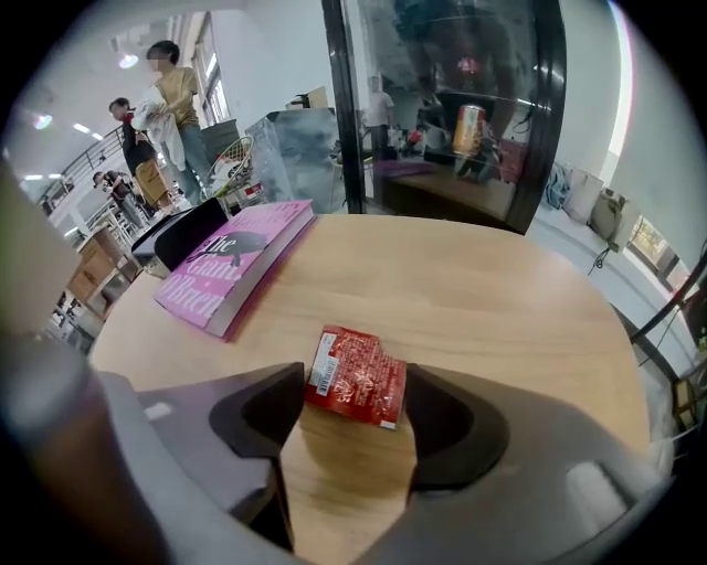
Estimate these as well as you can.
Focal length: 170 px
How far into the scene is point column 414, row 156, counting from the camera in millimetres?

Around 279 mm.

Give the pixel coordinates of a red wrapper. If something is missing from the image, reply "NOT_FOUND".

column 357, row 375

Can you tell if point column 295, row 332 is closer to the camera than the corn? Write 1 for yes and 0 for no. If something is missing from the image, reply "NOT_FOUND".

NOT_FOUND

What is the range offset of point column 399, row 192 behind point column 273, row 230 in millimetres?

Around 161 mm.

